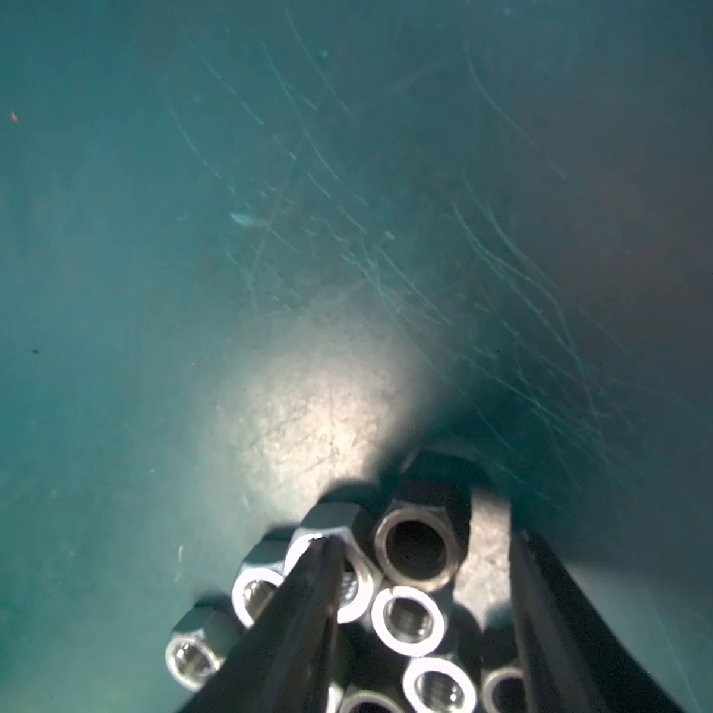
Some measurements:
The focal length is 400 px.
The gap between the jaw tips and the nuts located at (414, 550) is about 0.005 m.
